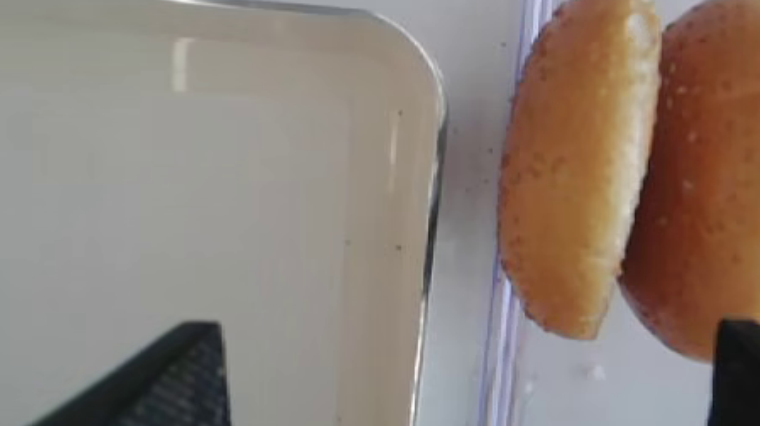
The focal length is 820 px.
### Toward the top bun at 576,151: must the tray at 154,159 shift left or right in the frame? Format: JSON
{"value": "right"}

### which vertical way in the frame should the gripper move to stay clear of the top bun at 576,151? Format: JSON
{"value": "down"}

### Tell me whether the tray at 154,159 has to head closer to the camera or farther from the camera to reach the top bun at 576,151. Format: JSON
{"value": "closer"}

